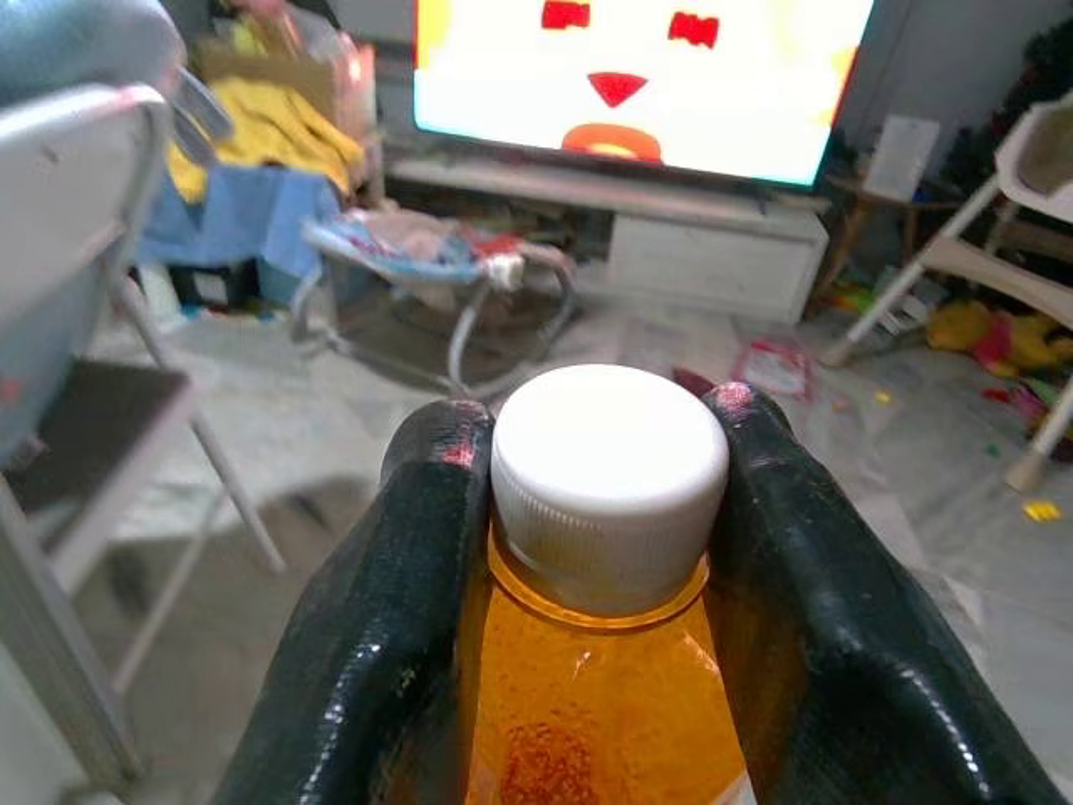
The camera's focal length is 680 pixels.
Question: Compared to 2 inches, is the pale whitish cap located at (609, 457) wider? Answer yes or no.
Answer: No.

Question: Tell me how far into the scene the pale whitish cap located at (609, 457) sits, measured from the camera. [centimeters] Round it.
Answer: 7 centimeters.

